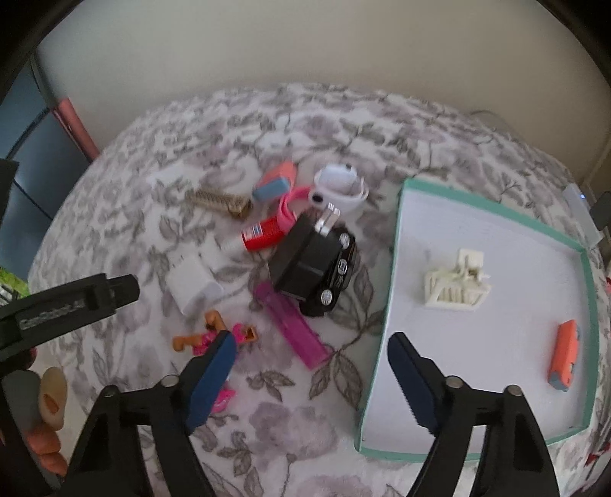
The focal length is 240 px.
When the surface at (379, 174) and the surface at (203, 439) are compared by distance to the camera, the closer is the surface at (203, 439).
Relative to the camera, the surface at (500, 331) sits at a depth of 15.5 centimetres.
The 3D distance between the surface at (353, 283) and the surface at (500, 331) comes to 14.8 centimetres.
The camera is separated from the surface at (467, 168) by 24.1 centimetres.
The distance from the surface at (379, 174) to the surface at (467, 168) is 13.8 centimetres.
